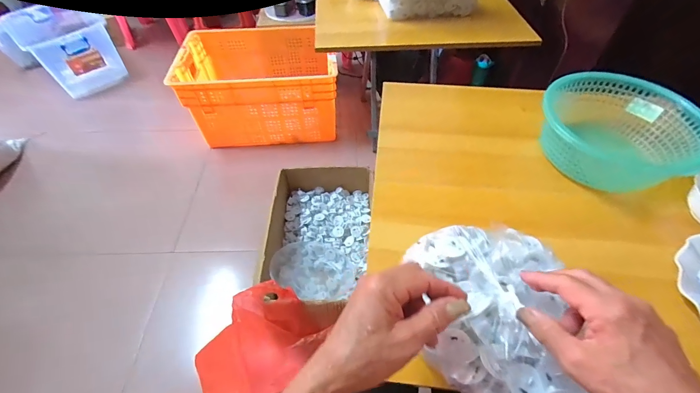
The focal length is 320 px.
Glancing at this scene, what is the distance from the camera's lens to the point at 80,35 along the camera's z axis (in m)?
1.373

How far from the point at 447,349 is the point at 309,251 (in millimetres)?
712

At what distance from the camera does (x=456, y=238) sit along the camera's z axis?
14.91 inches

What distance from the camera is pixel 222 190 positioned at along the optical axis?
1.234 meters

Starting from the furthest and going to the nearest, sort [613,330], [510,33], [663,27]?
[663,27] → [510,33] → [613,330]

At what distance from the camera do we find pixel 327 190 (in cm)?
109.7

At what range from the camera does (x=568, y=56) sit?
0.880 metres

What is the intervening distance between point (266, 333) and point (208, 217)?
2.001ft

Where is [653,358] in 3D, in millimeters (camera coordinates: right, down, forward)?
(199, 106, 211)

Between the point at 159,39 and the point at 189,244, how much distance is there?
5.134 ft

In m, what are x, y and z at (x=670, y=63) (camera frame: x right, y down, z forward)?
(1.014, -0.421, 1.024)

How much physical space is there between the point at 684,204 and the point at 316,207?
84.2 cm

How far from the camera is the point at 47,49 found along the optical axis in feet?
4.432

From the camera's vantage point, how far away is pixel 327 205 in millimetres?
1059

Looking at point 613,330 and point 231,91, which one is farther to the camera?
point 231,91

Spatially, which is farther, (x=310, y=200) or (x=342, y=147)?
(x=342, y=147)

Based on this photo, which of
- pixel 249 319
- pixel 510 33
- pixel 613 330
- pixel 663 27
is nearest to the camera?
pixel 613 330

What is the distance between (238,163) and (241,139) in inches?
4.14

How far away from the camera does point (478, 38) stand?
0.909m

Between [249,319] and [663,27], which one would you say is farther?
[663,27]

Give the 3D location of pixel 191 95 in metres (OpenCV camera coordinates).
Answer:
(-0.550, -0.350, 1.122)

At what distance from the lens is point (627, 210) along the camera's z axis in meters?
0.506

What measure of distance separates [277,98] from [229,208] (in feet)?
1.480
